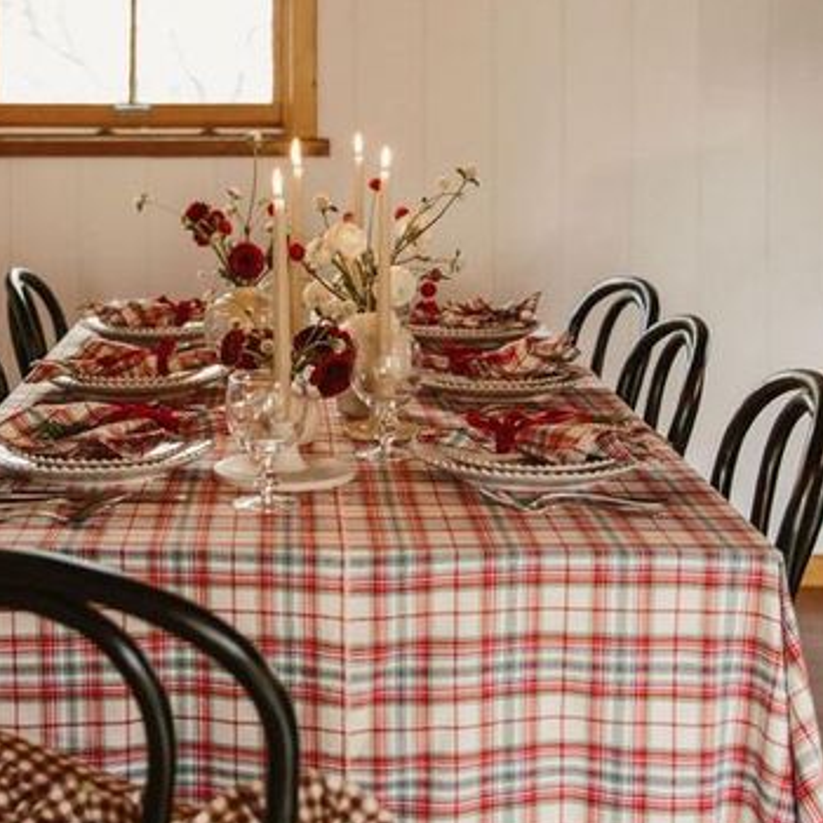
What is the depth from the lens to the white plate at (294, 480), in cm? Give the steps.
Edge pixels: (212, 471), (355, 476)
True size across the line of sight ≈ 18.2 cm
Size in the image = √((355 − 212)² + (476 − 471)²) = 143 px
Focal length ≈ 1950 px
Distance = focal length × true size ÷ size in the image = 1950 × 18.2 ÷ 143 = 248.2 cm
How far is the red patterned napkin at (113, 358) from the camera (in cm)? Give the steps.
Edge pixels: (37, 363), (218, 362)
True size across the line of sight ≈ 30.7 cm
Size in the image = √((218 − 37)² + (363 − 362)²) = 181 px
Distance = focal length × true size ÷ size in the image = 1950 × 30.7 ÷ 181 = 330.7 cm
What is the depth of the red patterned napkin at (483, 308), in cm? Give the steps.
Edge pixels: (412, 316), (538, 309)
True size across the line of sight ≈ 25.5 cm
Size in the image = √((538 − 412)² + (316 − 309)²) = 126 px
Distance = focal length × true size ÷ size in the image = 1950 × 25.5 ÷ 126 = 394.6 cm
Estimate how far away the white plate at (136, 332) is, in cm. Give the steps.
Edge pixels: (86, 326), (205, 334)
True size across the line of sight ≈ 23.1 cm
Size in the image = √((205 − 86)² + (334 − 326)²) = 119 px
Distance = focal length × true size ÷ size in the image = 1950 × 23.1 ÷ 119 = 378.5 cm
